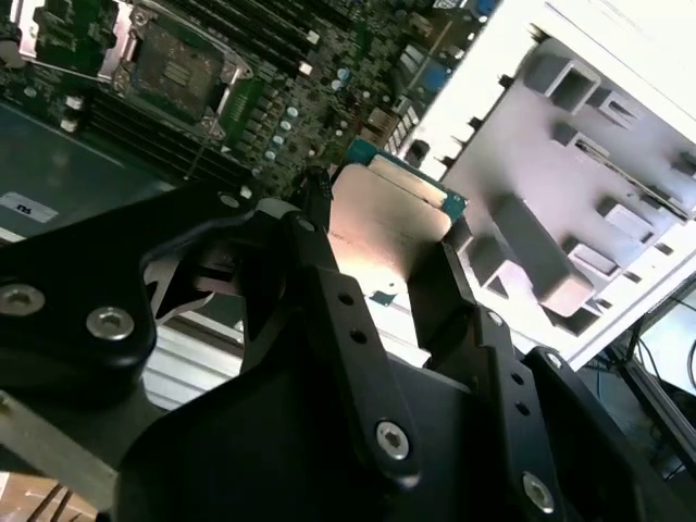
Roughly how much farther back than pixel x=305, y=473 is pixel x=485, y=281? 34.0 centimetres
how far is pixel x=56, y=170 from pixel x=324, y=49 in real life 22.2 centimetres
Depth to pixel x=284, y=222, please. 11.4 centimetres
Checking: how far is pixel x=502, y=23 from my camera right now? 18.3 centimetres
